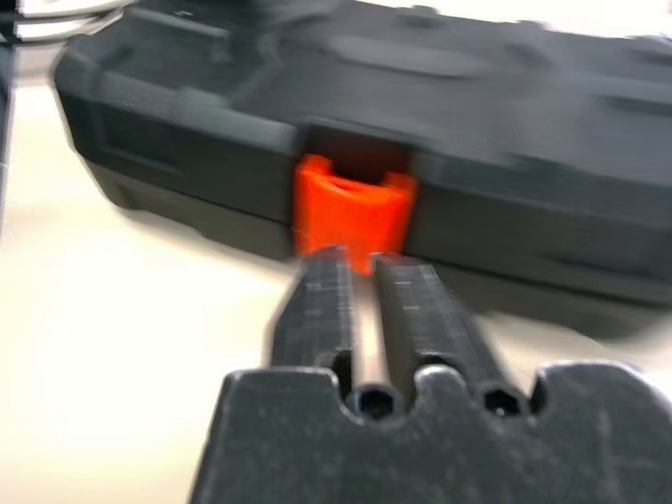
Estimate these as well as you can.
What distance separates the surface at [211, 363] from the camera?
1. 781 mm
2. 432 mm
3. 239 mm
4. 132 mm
4

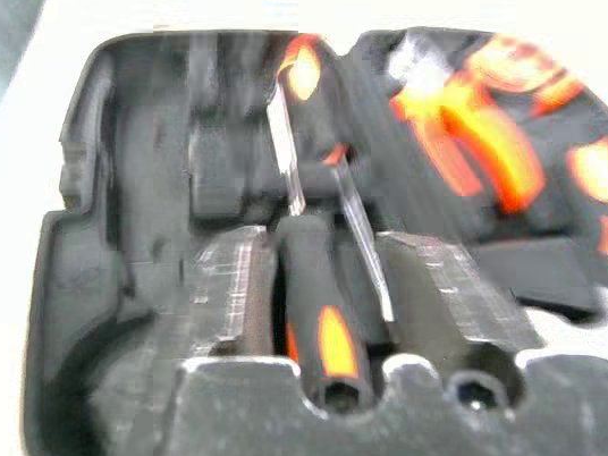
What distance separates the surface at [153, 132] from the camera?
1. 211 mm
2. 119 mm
1

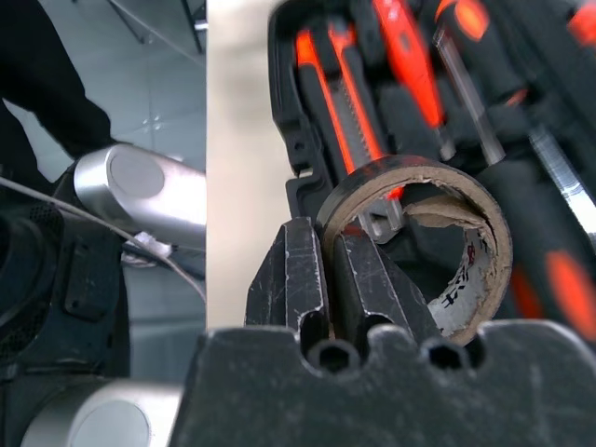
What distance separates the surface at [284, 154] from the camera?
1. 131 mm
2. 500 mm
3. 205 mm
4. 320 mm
3

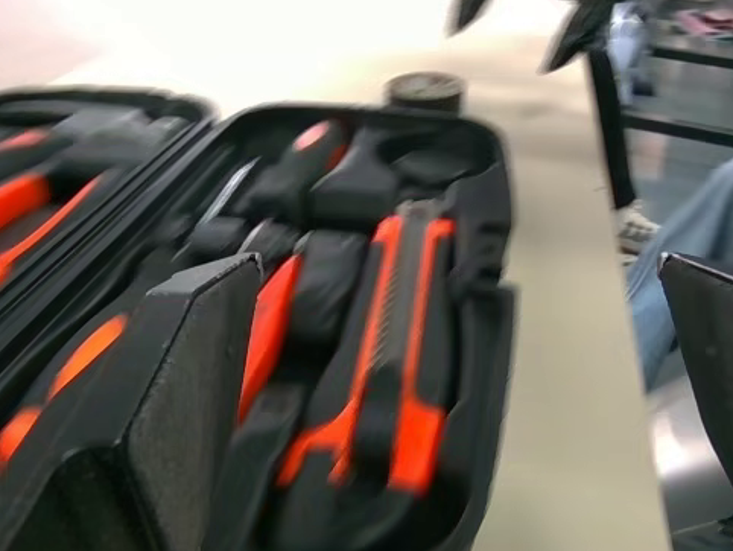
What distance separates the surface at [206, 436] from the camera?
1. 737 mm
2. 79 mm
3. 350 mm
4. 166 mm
2

